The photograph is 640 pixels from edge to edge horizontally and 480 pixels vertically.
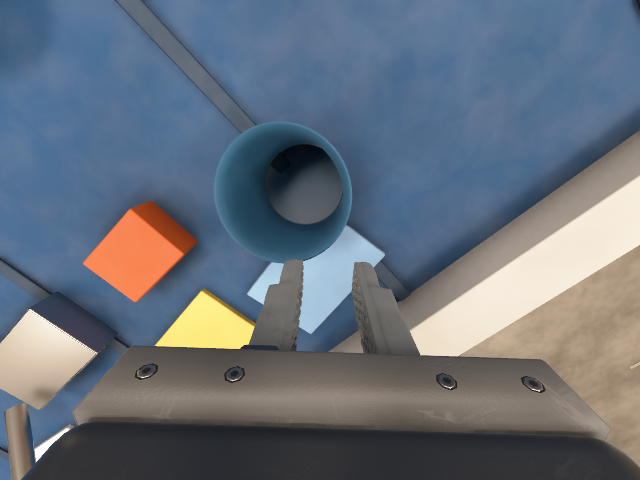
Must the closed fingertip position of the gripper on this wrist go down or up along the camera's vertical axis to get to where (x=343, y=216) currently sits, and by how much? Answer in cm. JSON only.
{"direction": "up", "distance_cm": 3.5}

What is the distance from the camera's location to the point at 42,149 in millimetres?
259

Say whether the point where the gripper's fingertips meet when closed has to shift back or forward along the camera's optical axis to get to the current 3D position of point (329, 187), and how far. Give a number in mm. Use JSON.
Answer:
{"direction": "forward", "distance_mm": 98}

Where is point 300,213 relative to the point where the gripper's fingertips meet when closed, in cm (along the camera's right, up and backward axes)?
(-2.4, 4.7, -10.7)

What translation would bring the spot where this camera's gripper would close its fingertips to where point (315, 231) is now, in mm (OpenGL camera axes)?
(-8, 28, -69)

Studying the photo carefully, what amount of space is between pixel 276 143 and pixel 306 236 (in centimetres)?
7.5

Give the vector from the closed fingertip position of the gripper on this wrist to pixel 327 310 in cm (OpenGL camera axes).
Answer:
(0.4, -5.9, -15.0)

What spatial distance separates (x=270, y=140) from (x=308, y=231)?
83 millimetres

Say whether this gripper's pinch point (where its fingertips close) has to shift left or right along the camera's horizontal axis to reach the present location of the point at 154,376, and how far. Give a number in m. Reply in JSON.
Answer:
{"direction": "left", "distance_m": 0.043}

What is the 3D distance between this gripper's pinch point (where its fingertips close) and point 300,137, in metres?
0.092

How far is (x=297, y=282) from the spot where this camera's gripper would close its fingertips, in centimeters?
3.3

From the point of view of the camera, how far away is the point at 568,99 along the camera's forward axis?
0.243 meters

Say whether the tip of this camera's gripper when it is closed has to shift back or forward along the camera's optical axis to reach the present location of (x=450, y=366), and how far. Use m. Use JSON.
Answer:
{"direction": "back", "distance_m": 0.092}

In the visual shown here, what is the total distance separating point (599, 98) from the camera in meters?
0.243

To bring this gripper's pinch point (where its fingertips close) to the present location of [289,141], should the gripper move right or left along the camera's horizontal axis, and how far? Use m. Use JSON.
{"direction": "left", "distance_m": 0.029}

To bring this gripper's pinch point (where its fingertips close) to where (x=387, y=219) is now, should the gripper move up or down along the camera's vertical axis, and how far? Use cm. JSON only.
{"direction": "up", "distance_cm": 4.2}

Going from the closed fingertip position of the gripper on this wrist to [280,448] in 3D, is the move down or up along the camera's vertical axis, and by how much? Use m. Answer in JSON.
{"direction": "down", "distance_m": 0.016}

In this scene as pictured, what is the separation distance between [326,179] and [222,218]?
116mm

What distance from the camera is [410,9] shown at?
8.67 inches

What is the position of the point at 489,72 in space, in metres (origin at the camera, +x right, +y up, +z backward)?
(0.144, 0.142, -0.236)
